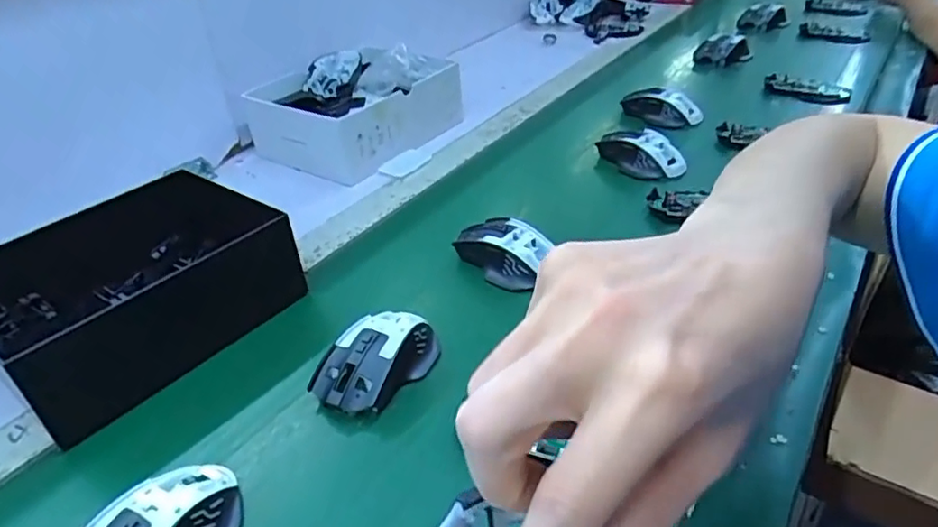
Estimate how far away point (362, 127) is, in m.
0.817
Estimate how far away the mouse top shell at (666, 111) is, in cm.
85.4
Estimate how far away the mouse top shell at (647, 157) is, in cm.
73.9
